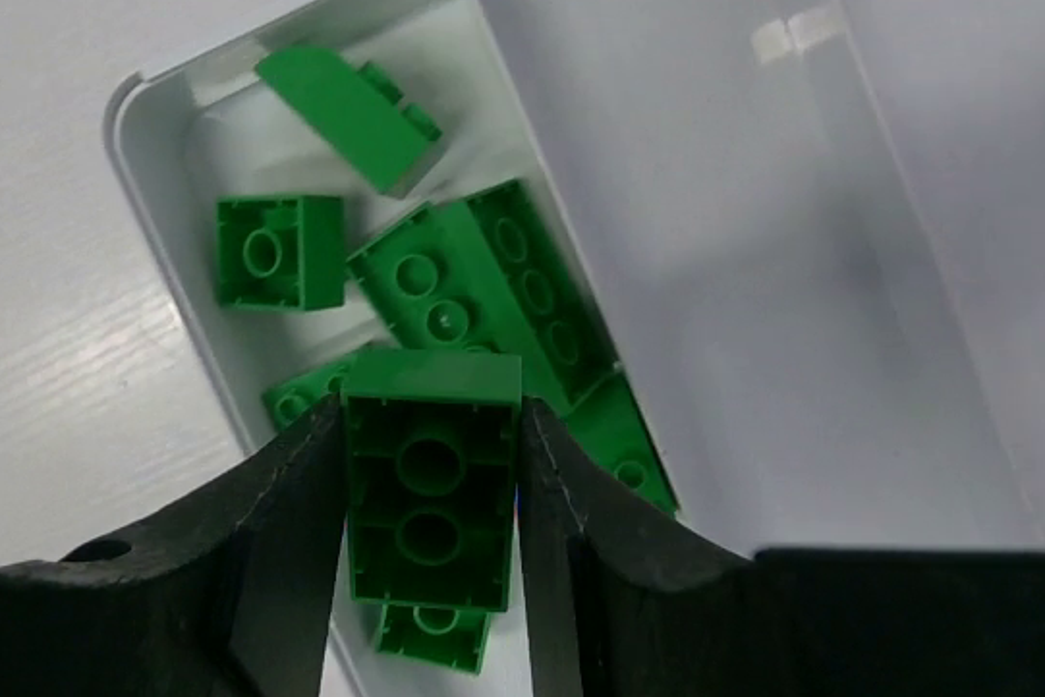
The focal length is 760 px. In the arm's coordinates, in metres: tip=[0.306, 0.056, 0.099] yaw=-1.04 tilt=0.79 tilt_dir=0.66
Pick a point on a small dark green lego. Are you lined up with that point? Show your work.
Small dark green lego: pixel (279, 240)
Going straight down, the gripper lands at: (432, 416)
Error right in the picture ~ -0.052 m
Error up in the picture ~ 0.035 m
Picture right, in the arm's axes = (cos(yaw), sin(yaw)) = (cos(-1.04), sin(-1.04)) = (0.506, -0.862)
Picture up, in the arm's axes = (-sin(yaw), cos(yaw)) = (0.862, 0.506)
Move = error right * picture right + error up * picture up = -0.052 * (0.506, -0.862) + 0.035 * (0.862, 0.506) = (0.004, 0.063) m
Target = tip + move = (0.306, 0.056) + (0.004, 0.063) = (0.310, 0.119) m
Distance to move = sqrt(0.004**2 + 0.063**2) = 0.063 m
Lined up (within 0.02 m)? 0.063 >= 0.02, so no
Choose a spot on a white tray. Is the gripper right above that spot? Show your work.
White tray: pixel (630, 45)
Going straight down, the gripper lands at: (432, 416)
Error right in the picture ~ 0.043 m
Error up in the picture ~ 0.092 m
Picture right, in the arm's axes = (cos(yaw), sin(yaw)) = (cos(-1.04), sin(-1.04)) = (0.506, -0.862)
Picture up, in the arm's axes = (-sin(yaw), cos(yaw)) = (0.862, 0.506)
Move = error right * picture right + error up * picture up = 0.043 * (0.506, -0.862) + 0.092 * (0.862, 0.506) = (0.101, 0.009) m
Target = tip + move = (0.306, 0.056) + (0.101, 0.009) = (0.407, 0.065) m
Distance to move = sqrt(0.101**2 + 0.009**2) = 0.101 m
Lined up (within 0.02 m)? 0.101 >= 0.02, so no
